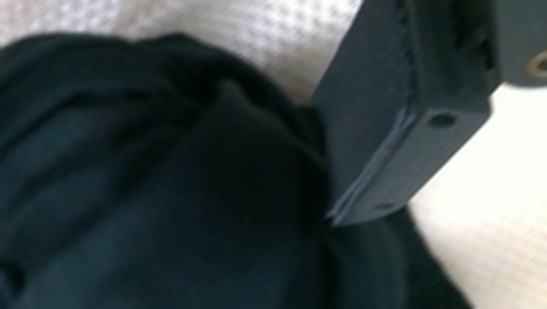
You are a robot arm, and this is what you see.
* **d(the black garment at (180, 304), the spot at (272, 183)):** 2.3 cm.
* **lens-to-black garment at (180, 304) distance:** 8.1 cm.
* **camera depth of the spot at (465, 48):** 7.4 cm.
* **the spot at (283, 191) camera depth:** 9.3 cm.
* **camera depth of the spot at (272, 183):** 9.3 cm.
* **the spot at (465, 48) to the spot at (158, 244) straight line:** 4.6 cm.
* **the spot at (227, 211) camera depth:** 8.7 cm.
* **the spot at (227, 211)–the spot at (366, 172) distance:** 2.0 cm.
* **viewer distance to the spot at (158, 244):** 8.2 cm.
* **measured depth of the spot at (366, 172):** 8.6 cm.
